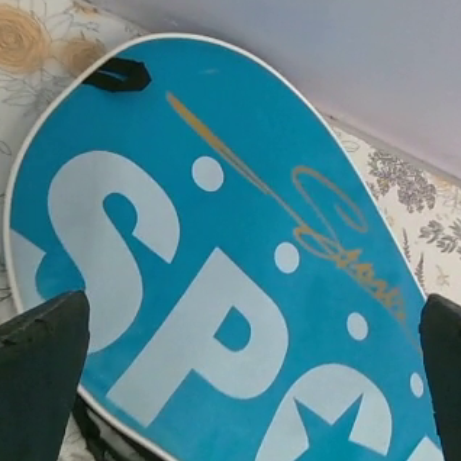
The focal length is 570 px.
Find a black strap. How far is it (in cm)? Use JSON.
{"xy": [118, 76], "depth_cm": 30.6}
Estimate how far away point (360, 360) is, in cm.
36.1
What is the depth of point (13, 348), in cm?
10.4
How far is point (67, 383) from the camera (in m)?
0.133
